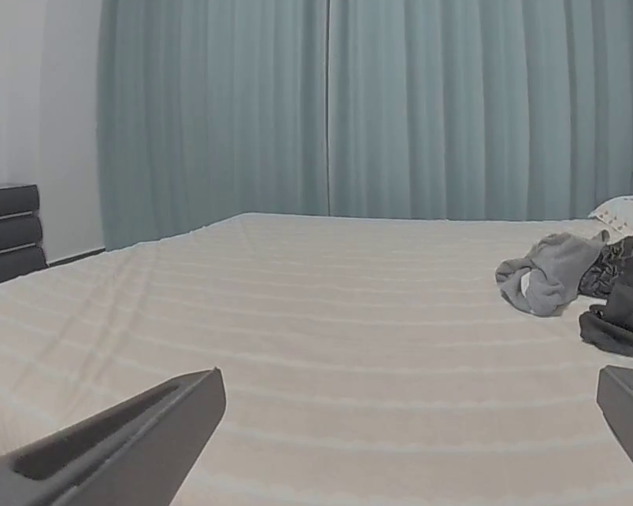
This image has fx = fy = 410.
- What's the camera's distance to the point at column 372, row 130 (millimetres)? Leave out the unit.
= 1887
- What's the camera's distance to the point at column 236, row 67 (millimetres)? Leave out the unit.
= 2071
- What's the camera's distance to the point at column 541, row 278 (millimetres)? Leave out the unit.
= 667
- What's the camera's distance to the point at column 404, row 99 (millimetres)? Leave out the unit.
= 1796
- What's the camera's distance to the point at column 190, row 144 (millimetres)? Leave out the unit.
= 2290
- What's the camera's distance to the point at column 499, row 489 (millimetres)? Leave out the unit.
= 327
